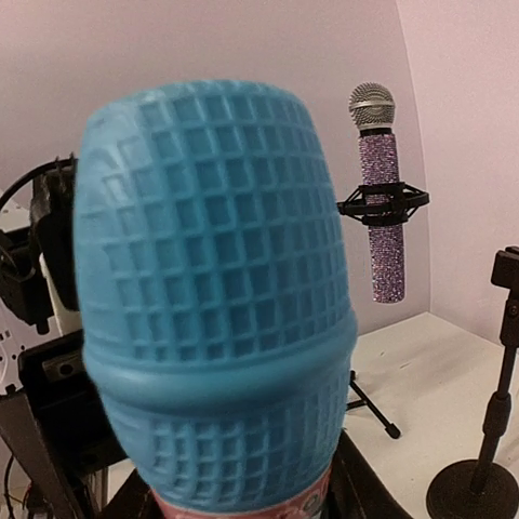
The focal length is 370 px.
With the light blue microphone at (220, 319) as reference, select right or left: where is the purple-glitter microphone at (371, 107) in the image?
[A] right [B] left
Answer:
[A]
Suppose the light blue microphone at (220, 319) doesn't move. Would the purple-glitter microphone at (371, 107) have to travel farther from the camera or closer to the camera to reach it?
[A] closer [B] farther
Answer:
[A]
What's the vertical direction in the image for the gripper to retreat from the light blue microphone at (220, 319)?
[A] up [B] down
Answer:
[B]
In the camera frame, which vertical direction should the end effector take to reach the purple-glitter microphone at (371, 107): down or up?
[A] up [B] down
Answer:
[A]
